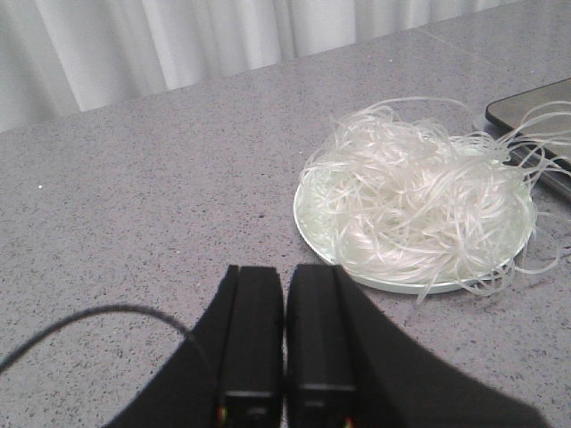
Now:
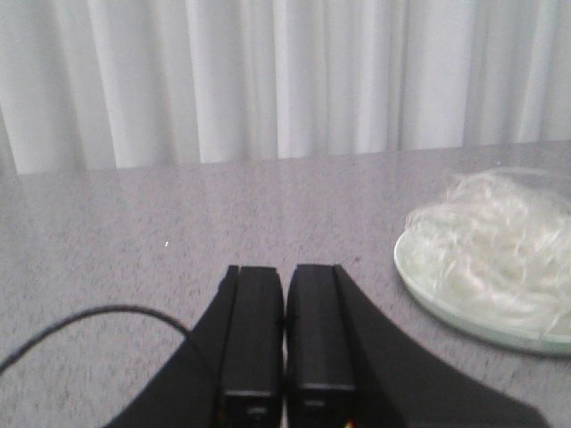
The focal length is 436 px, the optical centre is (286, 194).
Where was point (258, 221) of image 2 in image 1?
[155, 185]
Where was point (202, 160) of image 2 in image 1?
[81, 108]
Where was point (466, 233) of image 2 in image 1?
[355, 188]
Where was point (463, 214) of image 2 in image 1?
[351, 168]
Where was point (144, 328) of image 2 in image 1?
[52, 352]
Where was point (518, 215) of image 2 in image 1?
[401, 162]
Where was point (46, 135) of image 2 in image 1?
out of view
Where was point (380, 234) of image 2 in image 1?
[281, 179]
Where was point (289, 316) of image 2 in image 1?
on the gripper
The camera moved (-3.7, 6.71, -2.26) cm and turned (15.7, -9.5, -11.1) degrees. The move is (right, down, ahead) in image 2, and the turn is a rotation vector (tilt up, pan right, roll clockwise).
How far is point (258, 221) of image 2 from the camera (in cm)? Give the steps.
Same point in image 1: (155, 185)
Lens distortion: small
With the camera's turn undone = (155, 185) rotated by (-15.7, 9.5, 11.1) degrees = (221, 286)
Disparity in y = 286 - 221 = 65 px
Pixels from centre = 286 - 194 = 92 px
Depth = (focal length · move down - pixels from centre · move ahead) / disparity = (436 · 6.71 - 92 · (-2.26)) / 65 = (2925.56 - (-207.92)) / 65 = 3133.48 / 65 = 48.2 cm
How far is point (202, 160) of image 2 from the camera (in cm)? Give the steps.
Same point in image 1: (81, 108)
Lens distortion: small
With the camera's turn undone = (81, 108) rotated by (-15.7, 9.5, 11.1) degrees = (175, 202)
Disparity in y = 202 - 160 = 42 px
Pixels from centre = 202 - 194 = 8 px
Depth = (focal length · move down - pixels from centre · move ahead) / disparity = (436 · 6.71 - 8 · (-2.26)) / 42 = (2925.56 - (-18.08)) / 42 = 2943.64 / 42 = 70.1 cm
